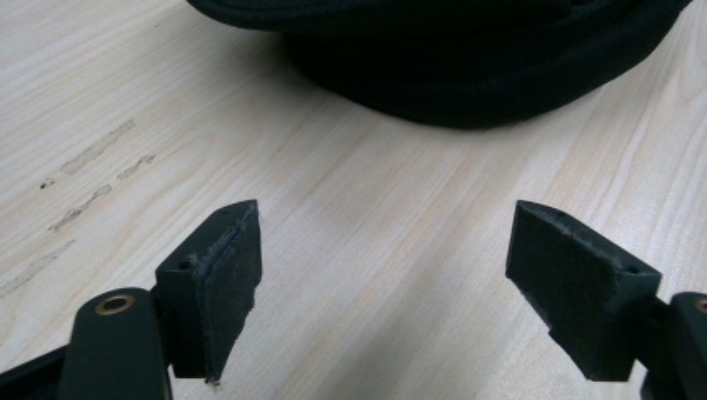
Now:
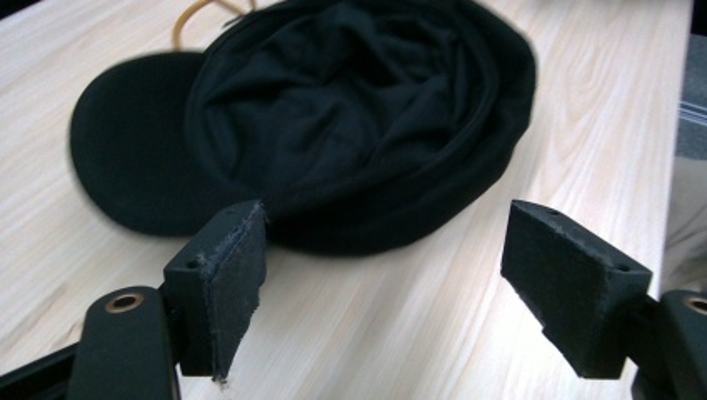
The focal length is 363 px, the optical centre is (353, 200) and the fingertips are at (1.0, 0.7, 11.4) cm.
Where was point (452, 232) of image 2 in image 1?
[572, 119]
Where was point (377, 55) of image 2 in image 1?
out of view
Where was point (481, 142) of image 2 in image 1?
[640, 2]
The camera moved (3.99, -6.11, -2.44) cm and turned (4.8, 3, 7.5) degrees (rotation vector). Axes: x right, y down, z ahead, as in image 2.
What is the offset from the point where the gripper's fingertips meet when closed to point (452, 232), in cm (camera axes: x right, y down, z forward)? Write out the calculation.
In image 1: (572, 119)
Lens distortion: small
Corrected for the turn = (572, 119) rotated by (-4.8, -3, -7.5) degrees = (534, 127)
Disparity in y = 127 − 232 = -105 px
Pixels from centre = 127 − 200 = -73 px
Depth = (focal length × move down − pixels from centre × move ahead) / disparity = (363 × (-6.11) − (-73) × (-2.44)) / (-105) = (-2217.93 − 178.12) / (-105) = -2396.05 / (-105) = 22.8 cm
Right of the camera = (x − centre x) × depth / focal length = (452 − 353) × 22.8 / 363 = 6.2 cm
Down from the camera = (y − centre y) × depth / focal length = (232 − 200) × 22.8 / 363 = 2.0 cm
From the fingertips = (right, down, depth) − fingertips = (6.2, 2.0, 22.8) − (1.0, 0.7, 11.4) = (5.2, 1.3, 11.4) cm
Is that point where the fingertips would close? no
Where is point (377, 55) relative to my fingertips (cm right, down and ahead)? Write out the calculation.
In image 1: out of view, so can't triangulate
Estimated depth ≈ 25.5 cm
Right of the camera = (x − centre x) × depth / focal length = (377 − 353) × 25.5 / 363 = 1.7 cm
Down from the camera = (y − centre y) × depth / focal length = (55 − 200) × 25.5 / 363 = -10.2 cm
From the fingertips = (right, down, depth) − fingertips = (1.7, -10.2, 25.5) − (1.0, 0.7, 11.4) = (0.7, -10.9, 14.1) cm
Is that point where the fingertips would close? no
